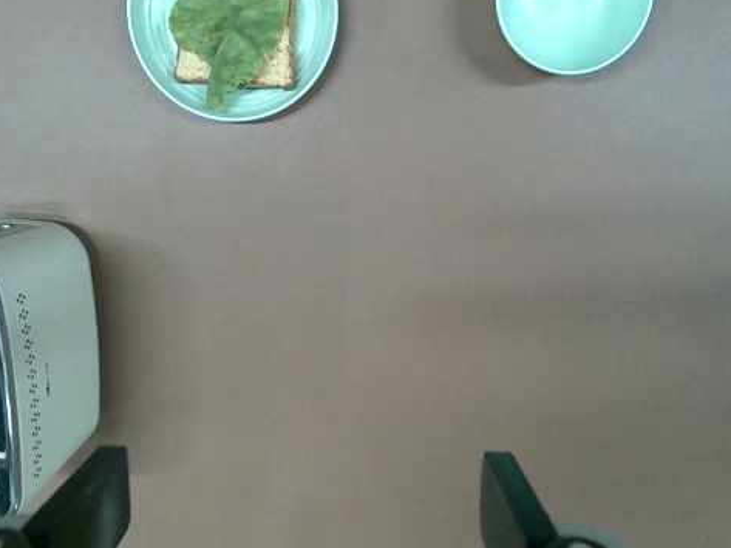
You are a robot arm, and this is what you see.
Could you tell me how far apart pixel 512,141 and pixel 478,172 really are?
My estimate is 4.4 cm.
Let me check the distance from pixel 240,240 to pixel 27,181.
Close to 22.9 cm.
Would you say pixel 240,240 sits under 100 cm away from the camera?
yes
Depth to pixel 27,181, please.
Depth: 60.1 cm.
